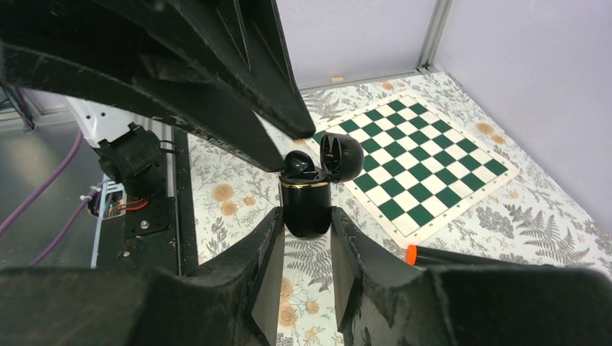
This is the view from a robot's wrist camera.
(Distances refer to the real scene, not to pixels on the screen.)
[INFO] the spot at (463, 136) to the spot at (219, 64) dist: 701 millimeters
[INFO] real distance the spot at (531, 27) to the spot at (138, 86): 747 millimeters
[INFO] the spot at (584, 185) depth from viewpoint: 583 millimeters
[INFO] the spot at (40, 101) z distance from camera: 708 millimeters
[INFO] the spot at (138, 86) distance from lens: 136 millimeters
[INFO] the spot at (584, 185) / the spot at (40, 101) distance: 1161 millimeters
